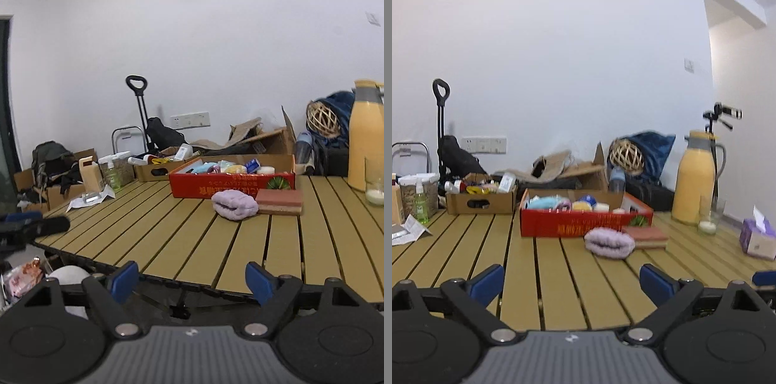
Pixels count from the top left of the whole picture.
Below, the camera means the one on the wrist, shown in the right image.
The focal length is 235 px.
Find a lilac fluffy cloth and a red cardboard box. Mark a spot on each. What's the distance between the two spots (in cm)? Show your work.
Lilac fluffy cloth: at (610, 242), depth ≈ 47.5 cm
Red cardboard box: at (574, 221), depth ≈ 55.0 cm
Gap across the image ≈ 8.4 cm
Depth gap = 55.0 - 47.5 = 7.5 cm
Straight-line distance = √(gap across the image² + depth gap²) = √(8.4² + 7.5²) = 11.3 cm
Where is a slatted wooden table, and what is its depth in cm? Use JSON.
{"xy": [474, 245], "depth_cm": 48.6}
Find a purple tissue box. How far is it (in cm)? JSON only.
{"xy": [760, 240], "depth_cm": 45.9}
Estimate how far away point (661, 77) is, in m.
1.27
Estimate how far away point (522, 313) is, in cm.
29.6
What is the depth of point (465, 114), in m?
1.14
